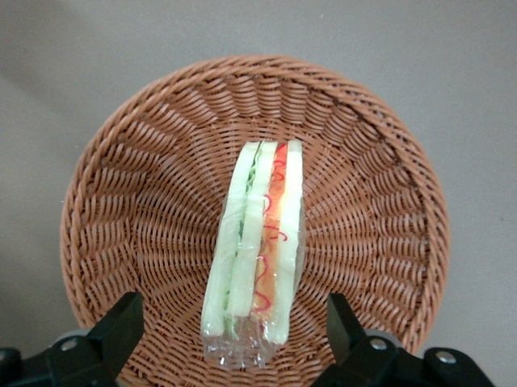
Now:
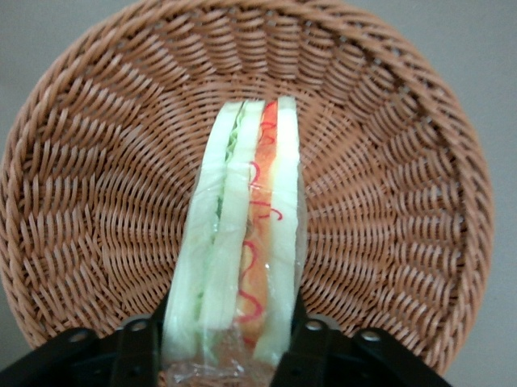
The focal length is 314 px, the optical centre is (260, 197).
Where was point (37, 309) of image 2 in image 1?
[89, 300]
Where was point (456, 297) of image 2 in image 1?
[420, 302]
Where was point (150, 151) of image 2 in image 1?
[182, 176]
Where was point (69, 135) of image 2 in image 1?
[121, 162]
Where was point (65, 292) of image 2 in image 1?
[109, 288]
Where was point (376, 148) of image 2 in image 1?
[364, 181]
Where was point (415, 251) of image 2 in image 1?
[392, 264]
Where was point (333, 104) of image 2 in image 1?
[331, 145]
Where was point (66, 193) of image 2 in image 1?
[114, 207]
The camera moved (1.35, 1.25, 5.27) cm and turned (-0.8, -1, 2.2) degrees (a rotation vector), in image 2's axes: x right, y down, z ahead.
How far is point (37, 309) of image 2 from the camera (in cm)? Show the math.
Match in image 1: (89, 300)
Lens distortion: small
Corrected for the turn = (89, 300) rotated by (0.8, 1, -2.2) degrees = (101, 301)
Parallax in x = 101 - 37 = 64 px
Pixels from centre = 101 - 260 = -159 px
Depth = (focal length * move right - pixels from centre * move ahead) / parallax = (314 * 1.35 - (-159) * 5.27) / 64 = (423.9 - (-837.93)) / 64 = 1261.83 / 64 = 19.7 cm
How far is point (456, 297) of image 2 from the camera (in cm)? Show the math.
Match in image 1: (420, 302)
Lens distortion: small
Corrected for the turn = (420, 302) rotated by (0.8, 1, -2.2) degrees = (430, 292)
Parallax in x = 430 - 456 = -26 px
Pixels from centre = 430 - 260 = 170 px
Depth = (focal length * move right - pixels from centre * move ahead) / parallax = (314 * 1.35 - 170 * 5.27) / (-26) = (423.9 - 895.9) / (-26) = -472 / (-26) = 18.2 cm
